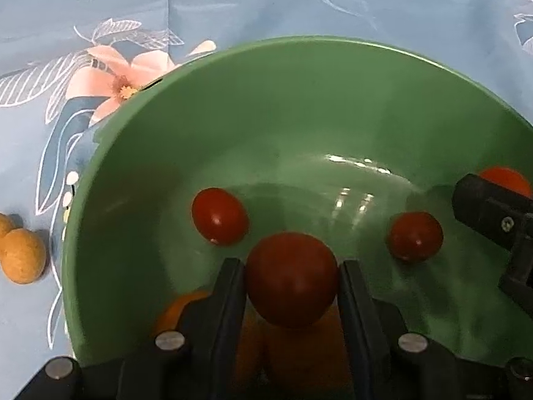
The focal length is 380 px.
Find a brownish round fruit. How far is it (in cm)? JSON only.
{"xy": [293, 272], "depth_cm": 11.1}
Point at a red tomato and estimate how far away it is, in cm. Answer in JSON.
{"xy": [221, 219], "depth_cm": 17.4}
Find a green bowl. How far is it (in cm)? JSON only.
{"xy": [330, 137], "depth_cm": 20.7}
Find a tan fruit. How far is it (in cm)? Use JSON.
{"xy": [21, 247], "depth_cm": 14.2}
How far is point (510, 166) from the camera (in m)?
0.168
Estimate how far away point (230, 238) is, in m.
0.177
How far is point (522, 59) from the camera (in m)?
0.377
